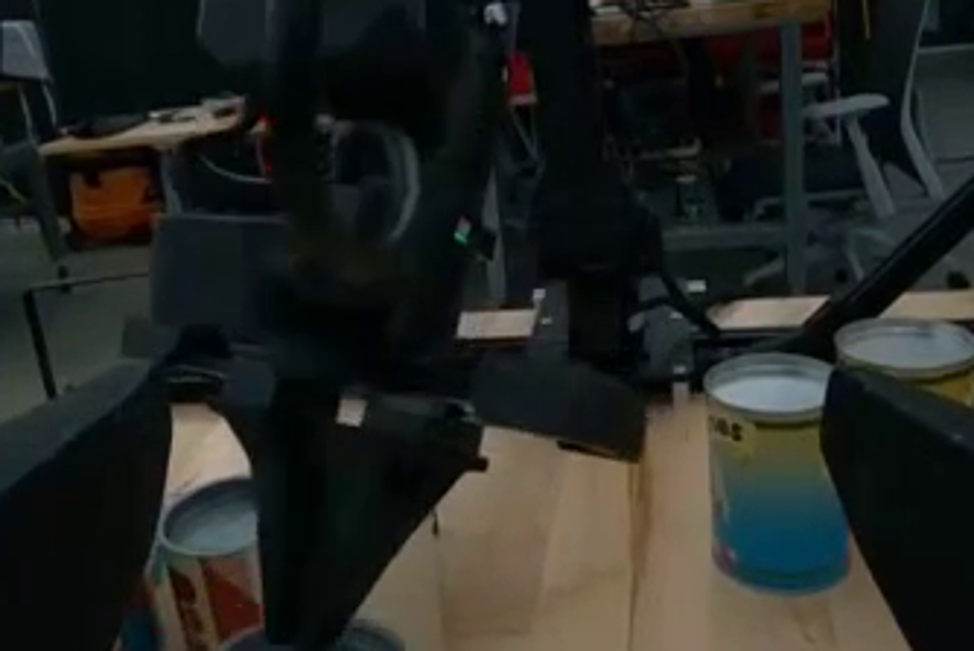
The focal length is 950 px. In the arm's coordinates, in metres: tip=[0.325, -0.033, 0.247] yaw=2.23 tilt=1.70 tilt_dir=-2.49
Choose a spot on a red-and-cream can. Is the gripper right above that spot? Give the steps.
Red-and-cream can: pixel (211, 521)
Going straight down, the gripper lands: below the picture
Gap right in the picture: about -0.120 m
Gap up in the picture: about 0.265 m
Picture right, in the arm's axes = (cos(yaw), sin(yaw)) = (cos(2.23), sin(2.23)) = (-0.612, 0.790)
Picture up, in the arm's axes = (-sin(yaw), cos(yaw)) = (-0.790, -0.612)
Move = gap right * picture right + gap up * picture up = -0.120 * (-0.612, 0.790) + 0.265 * (-0.790, -0.612) = (-0.136, -0.257) m
New position = tip + move = (0.325, -0.033) + (-0.136, -0.257) = (0.189, -0.290) m
Length of the move = sqrt((-0.136)^2 + (-0.257)^2) = 0.291 m
Lined up (within 0.02 m)? 0.291 >= 0.02, so no
